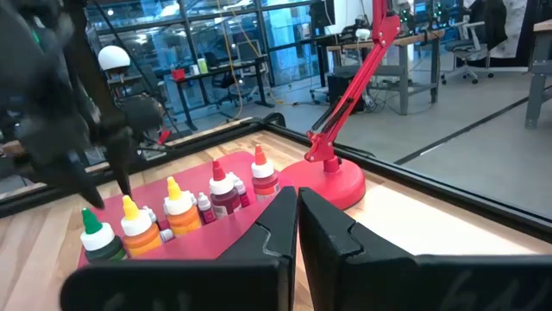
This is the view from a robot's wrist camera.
**Question:** Checking: how far is pixel column 254, row 41 from pixel column 18, row 205?
A: 2.37 m
B: 4.03 m
**Answer:** B

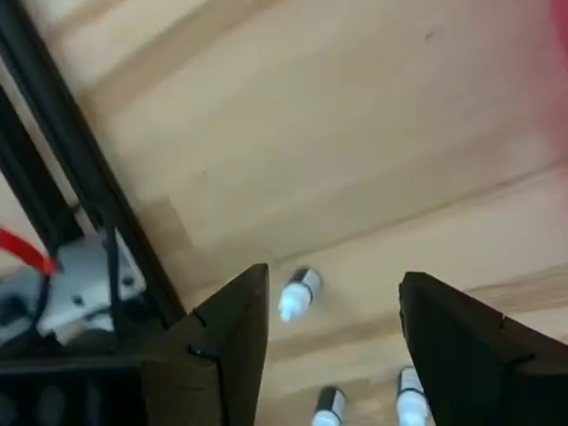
**Question:** Checking: how far is pixel column 219, row 342 from pixel column 483, row 268?
A: 0.05 m
B: 0.12 m
C: 0.08 m
D: 0.20 m
**Answer:** D

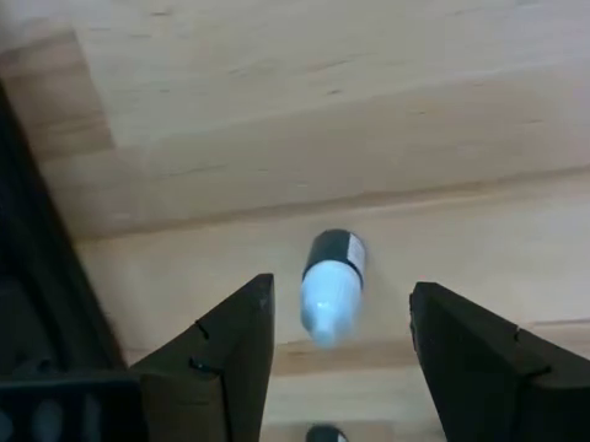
**Question:** Checking: how far is pixel column 105, row 26 from pixel column 381, row 36?
A: 0.01 m
B: 0.02 m
C: 0.04 m
D: 0.09 m
**Answer:** D

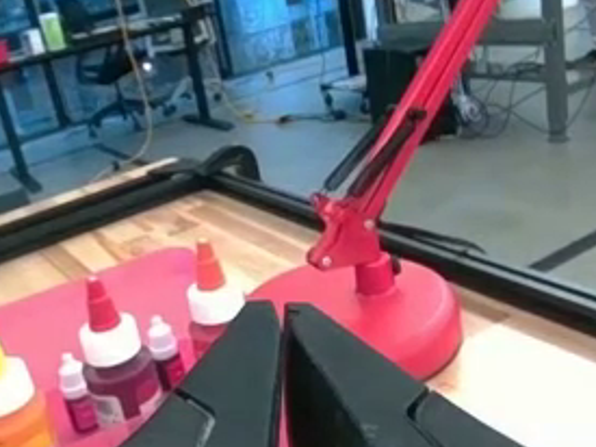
**Question:** Checking: how far is pixel column 369, row 107 from pixel column 566, row 157?
A: 0.75 m
B: 1.29 m
C: 2.21 m
**Answer:** B

